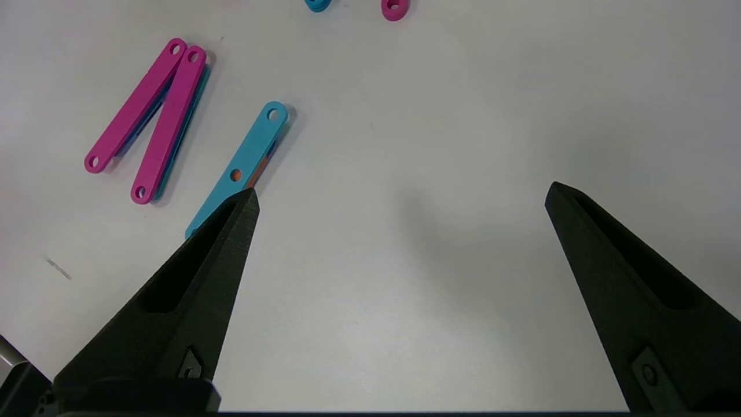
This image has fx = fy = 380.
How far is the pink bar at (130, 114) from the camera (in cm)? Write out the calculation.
Actual span ≈ 12.9 cm
Opposite edges: (89, 171), (184, 41)
Span in the image = √((184 - 89)² + (171 - 41)²) = 161 px
Distance from the camera = focal length × actual span / span in the image = 380 × 12.9 / 161 = 30.4 cm
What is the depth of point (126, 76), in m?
0.32
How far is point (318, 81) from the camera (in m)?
0.27
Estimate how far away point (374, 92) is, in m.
0.26
